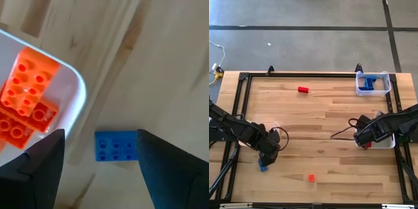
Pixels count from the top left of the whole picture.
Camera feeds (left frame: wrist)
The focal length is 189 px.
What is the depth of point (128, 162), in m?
0.256
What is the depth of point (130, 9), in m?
0.200
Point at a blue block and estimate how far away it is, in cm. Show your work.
Location: (115, 144)
Endpoints: (115, 130), (116, 160)
Span in pixels = sqrt((116 - 115)^2 + (160 - 130)^2) = 30 px
Physical span ≈ 3.6 cm
Distance = focal length * physical span / span in pixels = 189 * 3.6 / 30 = 22.7 cm
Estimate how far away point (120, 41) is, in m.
0.209
